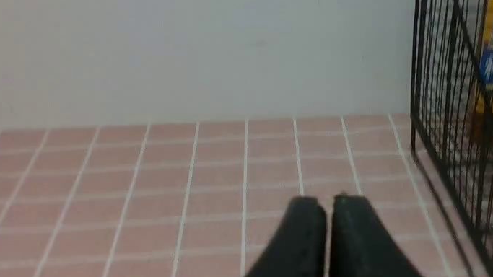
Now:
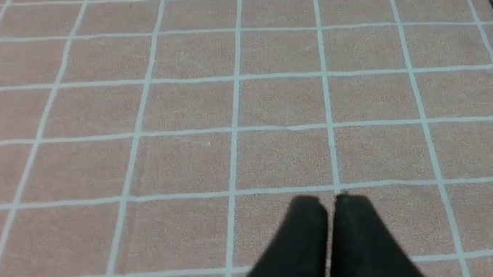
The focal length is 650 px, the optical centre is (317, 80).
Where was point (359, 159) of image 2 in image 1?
out of view
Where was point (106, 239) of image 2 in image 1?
out of view
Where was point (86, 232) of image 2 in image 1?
out of view
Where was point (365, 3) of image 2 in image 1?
hidden
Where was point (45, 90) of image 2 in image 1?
out of view
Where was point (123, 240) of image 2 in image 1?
out of view
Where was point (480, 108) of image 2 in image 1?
out of view
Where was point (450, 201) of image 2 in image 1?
out of view
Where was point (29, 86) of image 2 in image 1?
out of view
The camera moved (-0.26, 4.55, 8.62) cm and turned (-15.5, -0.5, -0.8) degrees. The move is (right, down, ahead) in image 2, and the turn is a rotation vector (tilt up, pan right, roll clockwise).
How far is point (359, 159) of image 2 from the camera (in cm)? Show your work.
Same point in image 1: out of view, so can't triangulate
Estimated depth: about 31.5 cm
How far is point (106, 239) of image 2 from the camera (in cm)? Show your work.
Same point in image 1: out of view, so can't triangulate
Estimated depth: about 27.9 cm
